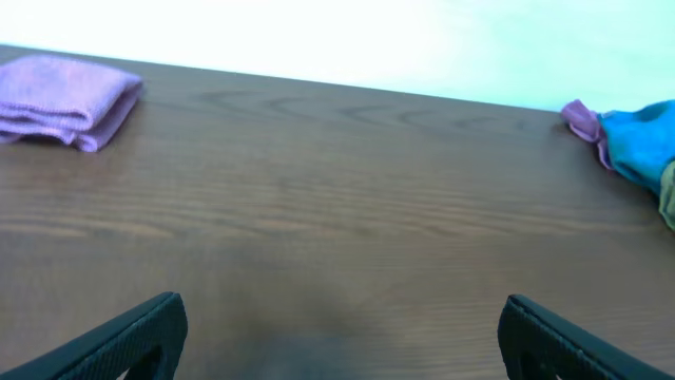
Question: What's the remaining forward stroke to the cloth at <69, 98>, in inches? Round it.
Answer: 10

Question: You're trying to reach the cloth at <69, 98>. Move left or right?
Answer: left

